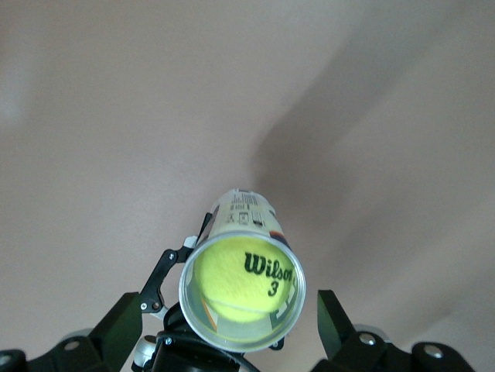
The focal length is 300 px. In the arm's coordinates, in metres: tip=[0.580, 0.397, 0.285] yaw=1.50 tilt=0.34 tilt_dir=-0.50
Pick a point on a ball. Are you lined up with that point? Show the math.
Ball: at (240, 284)
Spot straight below the gripper: (239, 258)
Gap right in the picture ~ 0.001 m
Gap up in the picture ~ -0.017 m
Picture right, in the arm's axes = (cos(yaw), sin(yaw)) = (cos(1.50), sin(1.50)) = (0.071, 0.997)
Picture up, in the arm's axes = (-sin(yaw), cos(yaw)) = (-0.997, 0.071)
Move = gap right * picture right + gap up * picture up = 0.001 * (0.071, 0.997) + (-0.017) * (-0.997, 0.071) = (0.017, 0.000) m
Target = tip + move = (0.580, 0.397) + (0.017, 0.000) = (0.597, 0.397) m
Length of the move = sqrt(0.017**2 + 0.000**2) = 0.017 m
Lined up (within 0.02 m)? 0.017 < 0.02, so yes
